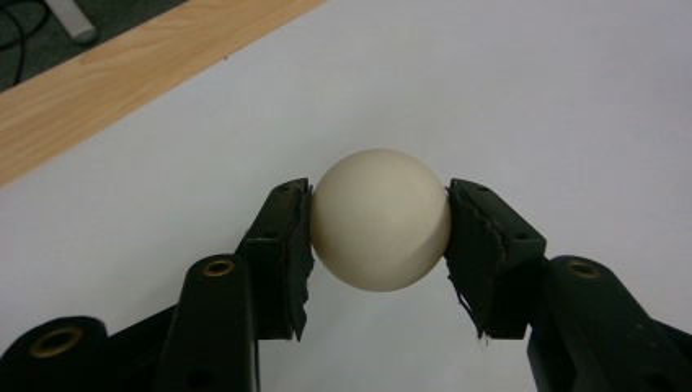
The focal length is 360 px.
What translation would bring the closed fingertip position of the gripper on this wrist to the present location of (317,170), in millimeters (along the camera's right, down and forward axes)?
(-28, -24, 115)

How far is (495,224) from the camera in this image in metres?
0.077

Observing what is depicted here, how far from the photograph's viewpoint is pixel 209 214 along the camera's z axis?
213 millimetres

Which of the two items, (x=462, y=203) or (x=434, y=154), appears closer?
(x=462, y=203)

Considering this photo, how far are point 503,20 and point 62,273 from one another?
360 mm

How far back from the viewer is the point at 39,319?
0.185 meters

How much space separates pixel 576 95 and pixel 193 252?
0.952 ft

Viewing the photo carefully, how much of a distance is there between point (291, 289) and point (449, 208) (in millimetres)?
47

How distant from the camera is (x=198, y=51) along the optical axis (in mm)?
293

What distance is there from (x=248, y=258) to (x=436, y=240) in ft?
0.152

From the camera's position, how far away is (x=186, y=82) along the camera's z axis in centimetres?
25.4

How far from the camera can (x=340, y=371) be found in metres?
0.182

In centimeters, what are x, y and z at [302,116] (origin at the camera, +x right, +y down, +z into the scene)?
(-3.0, -5.5, 24.6)

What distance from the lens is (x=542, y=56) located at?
11.02 inches

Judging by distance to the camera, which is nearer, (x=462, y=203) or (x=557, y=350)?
(x=557, y=350)

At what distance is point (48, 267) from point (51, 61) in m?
1.226

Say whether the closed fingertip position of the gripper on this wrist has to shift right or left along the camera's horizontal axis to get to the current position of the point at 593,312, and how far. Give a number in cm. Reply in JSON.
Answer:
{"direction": "right", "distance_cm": 3.1}

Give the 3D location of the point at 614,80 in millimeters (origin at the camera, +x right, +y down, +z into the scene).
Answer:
(209, -90, 273)

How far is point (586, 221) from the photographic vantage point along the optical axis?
22.3 cm

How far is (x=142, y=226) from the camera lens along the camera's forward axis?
8.21 inches

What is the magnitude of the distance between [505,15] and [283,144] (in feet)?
0.725

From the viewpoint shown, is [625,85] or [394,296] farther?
[625,85]

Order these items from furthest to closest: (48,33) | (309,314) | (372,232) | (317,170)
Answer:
(48,33), (317,170), (309,314), (372,232)

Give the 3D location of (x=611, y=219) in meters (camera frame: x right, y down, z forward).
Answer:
(0.169, 0.015, 0.224)

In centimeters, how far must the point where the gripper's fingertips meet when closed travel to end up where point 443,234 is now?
2.6

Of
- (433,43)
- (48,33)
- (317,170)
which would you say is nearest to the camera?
(317,170)

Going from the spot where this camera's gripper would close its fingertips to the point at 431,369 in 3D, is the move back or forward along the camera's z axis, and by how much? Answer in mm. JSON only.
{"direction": "forward", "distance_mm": 70}
